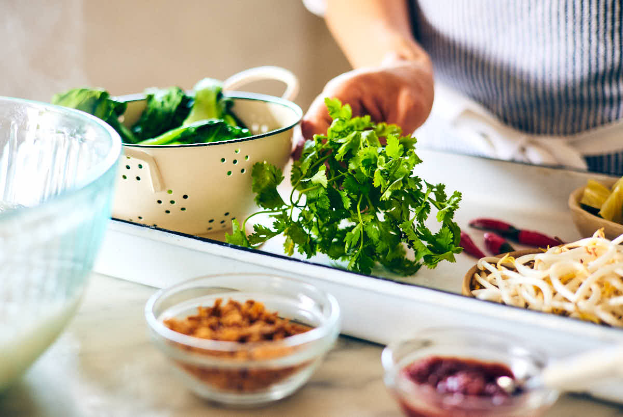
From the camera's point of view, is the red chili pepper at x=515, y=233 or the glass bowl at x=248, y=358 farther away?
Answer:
red chili pepper
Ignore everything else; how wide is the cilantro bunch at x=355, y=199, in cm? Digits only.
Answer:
15.5
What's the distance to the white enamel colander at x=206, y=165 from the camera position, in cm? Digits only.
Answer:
75.0
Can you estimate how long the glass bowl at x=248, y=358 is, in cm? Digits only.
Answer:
11.5
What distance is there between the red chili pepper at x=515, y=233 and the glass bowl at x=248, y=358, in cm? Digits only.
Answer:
36.1
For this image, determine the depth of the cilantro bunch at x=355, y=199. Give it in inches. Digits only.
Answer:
29.1
